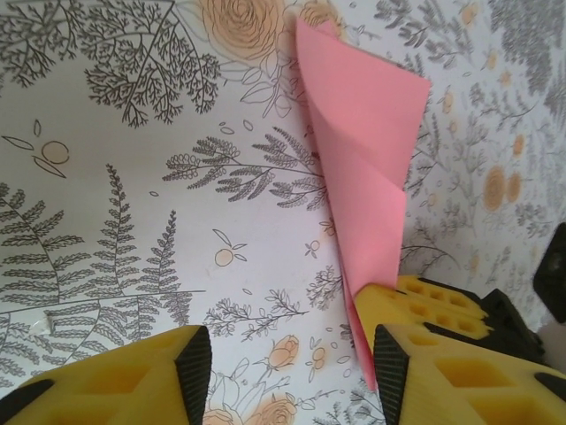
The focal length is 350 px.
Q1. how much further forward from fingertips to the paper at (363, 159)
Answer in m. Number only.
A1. 0.099

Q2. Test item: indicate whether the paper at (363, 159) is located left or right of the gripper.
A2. right

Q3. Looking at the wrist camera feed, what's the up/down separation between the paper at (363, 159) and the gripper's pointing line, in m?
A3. 0.020 up

